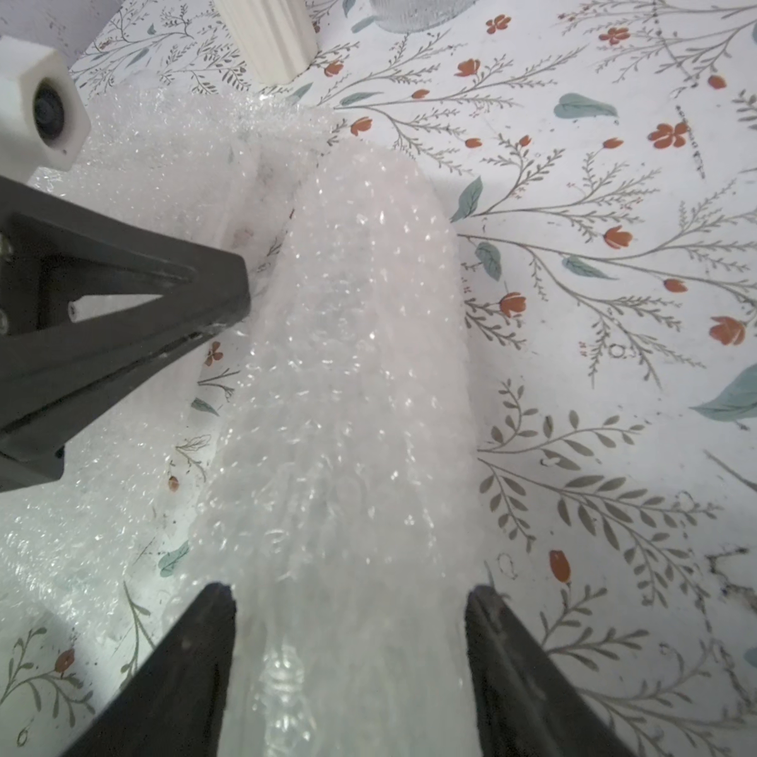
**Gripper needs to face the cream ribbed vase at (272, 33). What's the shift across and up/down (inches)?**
You'd go 2.3 inches to the left and 6.1 inches up.

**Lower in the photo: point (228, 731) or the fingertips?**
In the photo, point (228, 731) appears lower than the fingertips.

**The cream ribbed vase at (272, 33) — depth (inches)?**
It's roughly 12.0 inches from the lens.

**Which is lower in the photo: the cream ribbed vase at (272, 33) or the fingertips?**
In the photo, the fingertips appear lower than the cream ribbed vase at (272, 33).

